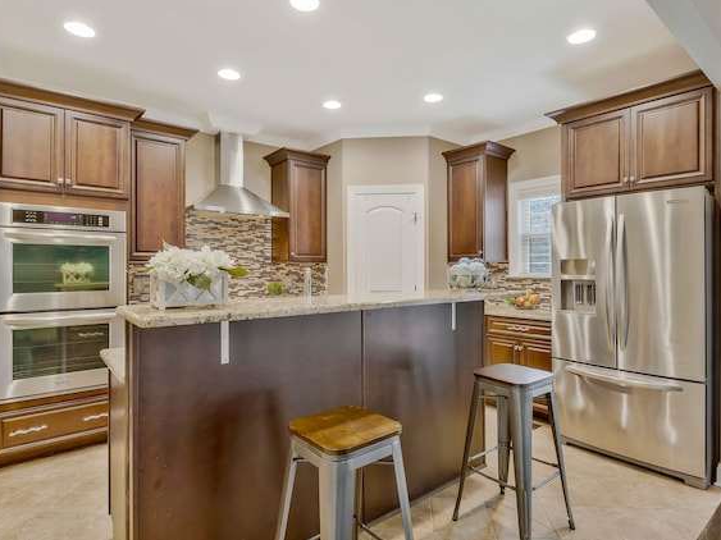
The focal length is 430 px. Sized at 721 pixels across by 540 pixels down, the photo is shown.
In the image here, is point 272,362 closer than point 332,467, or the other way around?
point 332,467

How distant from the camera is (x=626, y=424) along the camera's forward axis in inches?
113

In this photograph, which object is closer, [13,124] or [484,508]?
[484,508]

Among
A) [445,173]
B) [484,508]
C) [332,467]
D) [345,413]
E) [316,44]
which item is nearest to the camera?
[332,467]

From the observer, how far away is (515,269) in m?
4.58

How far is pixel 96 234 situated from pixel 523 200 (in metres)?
3.98

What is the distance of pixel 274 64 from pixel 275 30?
0.49 meters

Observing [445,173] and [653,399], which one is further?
[445,173]

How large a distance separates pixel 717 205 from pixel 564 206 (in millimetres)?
878

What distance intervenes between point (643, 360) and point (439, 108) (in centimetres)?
270

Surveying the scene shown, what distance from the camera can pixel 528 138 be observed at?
4.47 meters

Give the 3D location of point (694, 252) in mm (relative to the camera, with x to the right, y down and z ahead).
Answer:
(2008, -104, 2563)

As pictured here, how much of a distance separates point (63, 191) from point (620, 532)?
4.11 m

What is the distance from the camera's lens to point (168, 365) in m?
1.60

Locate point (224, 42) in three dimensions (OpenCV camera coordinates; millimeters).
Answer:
(-907, -1519, 2852)

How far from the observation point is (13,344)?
290cm

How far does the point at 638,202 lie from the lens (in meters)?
2.77

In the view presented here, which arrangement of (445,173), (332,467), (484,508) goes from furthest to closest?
(445,173) → (484,508) → (332,467)

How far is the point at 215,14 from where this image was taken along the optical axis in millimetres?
2534

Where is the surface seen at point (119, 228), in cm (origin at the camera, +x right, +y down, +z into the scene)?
(-187, -32, 332)

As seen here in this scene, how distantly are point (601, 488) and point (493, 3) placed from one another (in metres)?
2.95

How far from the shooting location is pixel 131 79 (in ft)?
11.2

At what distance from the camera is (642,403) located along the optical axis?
9.14ft
